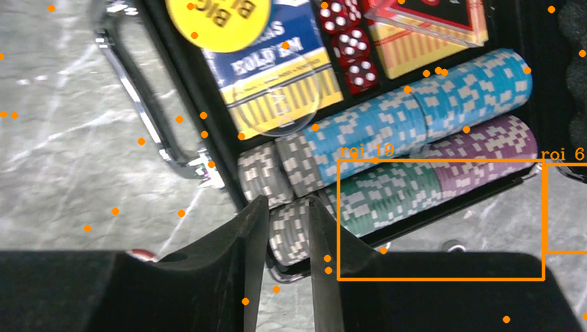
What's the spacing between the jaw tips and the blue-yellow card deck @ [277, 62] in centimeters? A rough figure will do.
8 centimeters

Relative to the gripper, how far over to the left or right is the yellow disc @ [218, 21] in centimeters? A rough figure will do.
4 centimeters left

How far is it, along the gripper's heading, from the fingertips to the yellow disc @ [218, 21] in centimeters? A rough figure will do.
7 centimeters

